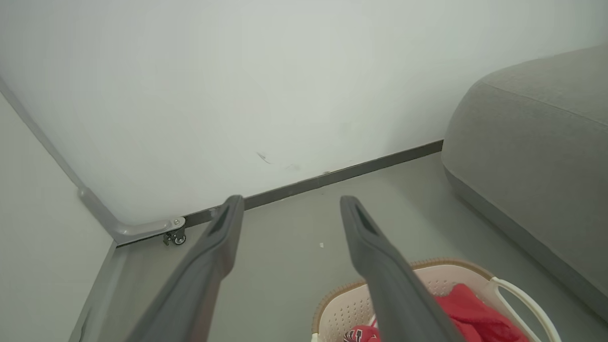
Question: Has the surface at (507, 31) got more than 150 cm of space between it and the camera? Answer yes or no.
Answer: No

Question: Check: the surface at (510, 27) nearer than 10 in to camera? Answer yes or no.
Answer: No

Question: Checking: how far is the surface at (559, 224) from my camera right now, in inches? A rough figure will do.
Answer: 16 in

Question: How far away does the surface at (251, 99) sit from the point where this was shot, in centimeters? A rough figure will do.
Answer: 64 cm

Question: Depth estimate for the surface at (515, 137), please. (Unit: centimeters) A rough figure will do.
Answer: 44 cm

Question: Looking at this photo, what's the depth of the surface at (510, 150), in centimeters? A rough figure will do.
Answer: 45 cm

